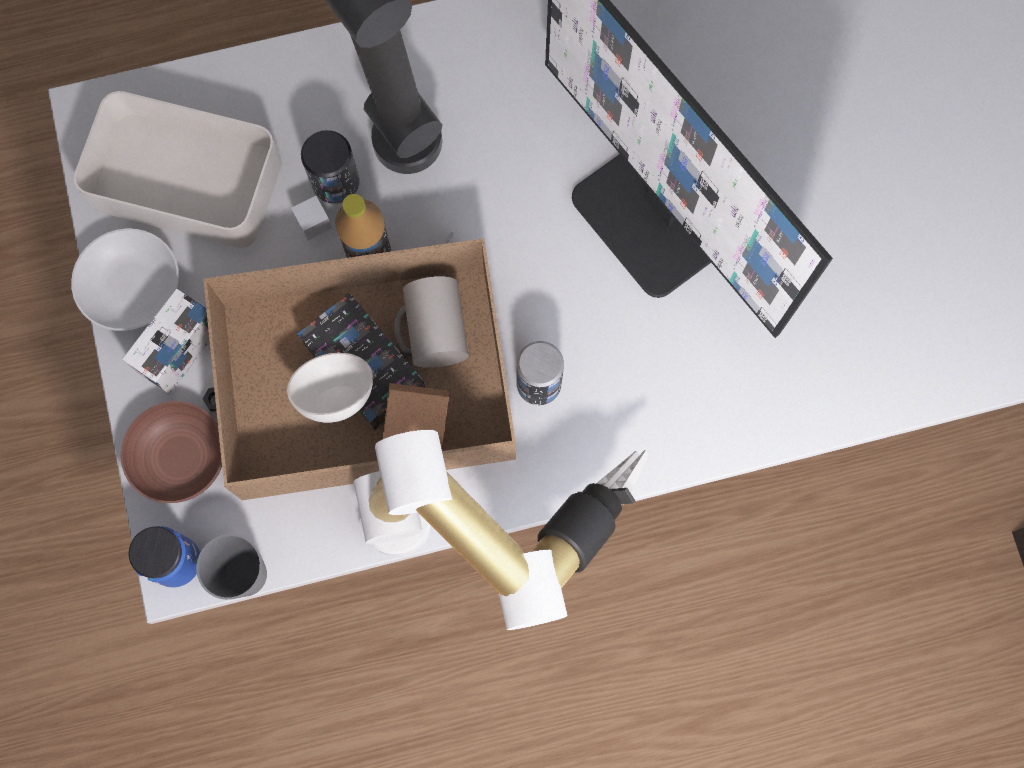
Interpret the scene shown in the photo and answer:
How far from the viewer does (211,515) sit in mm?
1909

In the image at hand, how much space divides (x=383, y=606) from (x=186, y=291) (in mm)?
848

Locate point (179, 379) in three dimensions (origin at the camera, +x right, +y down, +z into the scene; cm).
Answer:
(-48.9, -0.7, 195.0)

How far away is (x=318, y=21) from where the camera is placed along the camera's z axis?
2.870 meters

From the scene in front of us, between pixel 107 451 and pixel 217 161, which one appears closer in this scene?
pixel 217 161

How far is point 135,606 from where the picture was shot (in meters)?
2.571

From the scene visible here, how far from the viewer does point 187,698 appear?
8.299ft

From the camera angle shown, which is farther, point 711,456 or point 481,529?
point 711,456

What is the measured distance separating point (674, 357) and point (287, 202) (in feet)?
2.075

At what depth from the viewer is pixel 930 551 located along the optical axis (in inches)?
102.05

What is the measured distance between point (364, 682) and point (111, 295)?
948 mm

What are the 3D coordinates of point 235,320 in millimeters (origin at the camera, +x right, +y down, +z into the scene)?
(-412, -95, 1975)

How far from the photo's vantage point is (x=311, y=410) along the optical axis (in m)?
1.856

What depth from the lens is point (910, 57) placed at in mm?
2078

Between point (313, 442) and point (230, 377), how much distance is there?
0.156 m

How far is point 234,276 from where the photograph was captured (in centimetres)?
186.9

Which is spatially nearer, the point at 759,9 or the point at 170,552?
the point at 170,552
